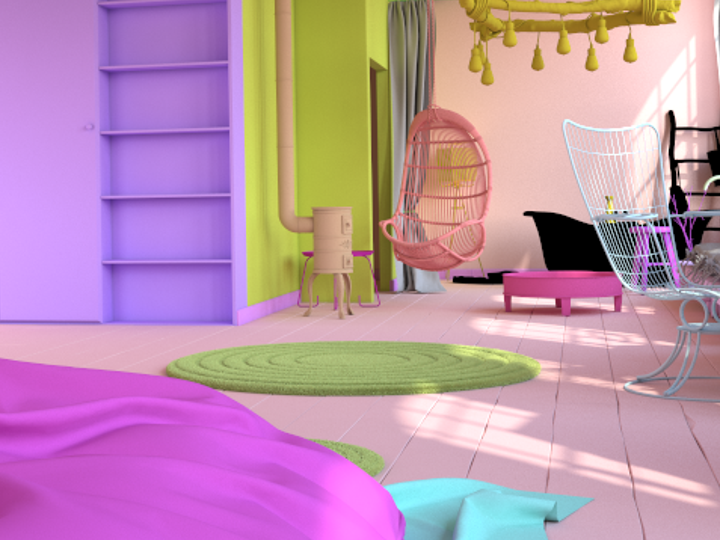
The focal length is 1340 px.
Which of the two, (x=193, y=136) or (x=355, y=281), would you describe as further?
(x=355, y=281)

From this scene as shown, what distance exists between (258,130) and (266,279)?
1.16 meters

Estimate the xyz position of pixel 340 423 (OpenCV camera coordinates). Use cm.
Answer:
(-8, 60, 531)

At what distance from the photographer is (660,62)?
1421 centimetres

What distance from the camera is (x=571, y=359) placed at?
7373 mm

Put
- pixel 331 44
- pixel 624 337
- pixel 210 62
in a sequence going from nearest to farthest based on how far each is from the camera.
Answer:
pixel 624 337
pixel 210 62
pixel 331 44

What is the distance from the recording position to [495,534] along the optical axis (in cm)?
357

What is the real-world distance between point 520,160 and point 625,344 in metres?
6.58

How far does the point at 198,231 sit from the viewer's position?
9.70 meters

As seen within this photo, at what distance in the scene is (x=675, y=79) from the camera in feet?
46.6

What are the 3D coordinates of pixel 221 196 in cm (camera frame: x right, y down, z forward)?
(-101, -53, 966)

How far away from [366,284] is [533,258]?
3501mm

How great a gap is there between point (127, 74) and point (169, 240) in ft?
4.17

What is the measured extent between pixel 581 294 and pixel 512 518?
6.46 metres

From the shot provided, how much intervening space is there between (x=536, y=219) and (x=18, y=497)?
37.7ft

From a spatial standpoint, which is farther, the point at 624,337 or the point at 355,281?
the point at 355,281

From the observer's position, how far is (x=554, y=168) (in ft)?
47.3

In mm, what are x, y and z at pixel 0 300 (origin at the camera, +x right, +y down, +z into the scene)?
(-2644, 234, 9698)

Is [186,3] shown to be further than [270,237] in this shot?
No

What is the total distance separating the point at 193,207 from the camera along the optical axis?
9.70 meters

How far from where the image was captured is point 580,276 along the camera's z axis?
35.4 feet

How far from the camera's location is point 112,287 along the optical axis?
387 inches

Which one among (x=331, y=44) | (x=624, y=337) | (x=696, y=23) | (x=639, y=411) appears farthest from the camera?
(x=696, y=23)
